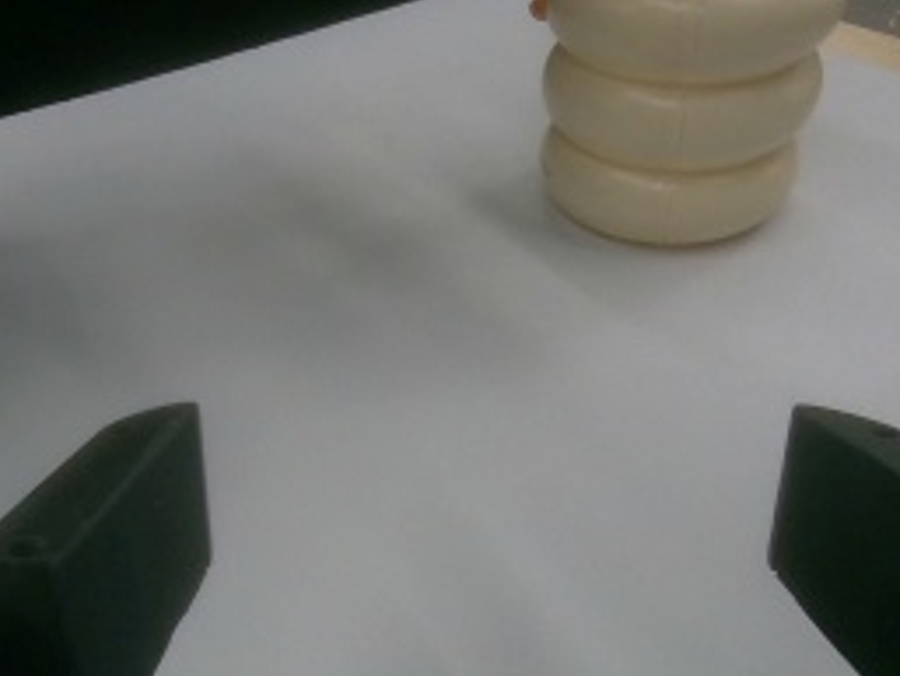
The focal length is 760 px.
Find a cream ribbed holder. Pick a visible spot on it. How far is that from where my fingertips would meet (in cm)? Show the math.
Where the fingertips would meet: pixel (479, 437), depth ≈ 11.2 cm
Cream ribbed holder: pixel (684, 68), depth ≈ 24.8 cm
Ahead = object depth - fingertip depth = 24.8 - 11.2 = 13.6 cm
Right of the fingertips ≈ 7.8 cm
Down from the fingertips ≈ -11.3 cm
Total distance = sqrt(ahead^2 + right^2 + down^2) = sqrt(13.6^2 + 7.8^2 + (-11.3)^2) = 19.3 cm
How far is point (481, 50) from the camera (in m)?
0.457
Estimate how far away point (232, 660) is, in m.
0.192
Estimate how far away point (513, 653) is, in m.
0.188
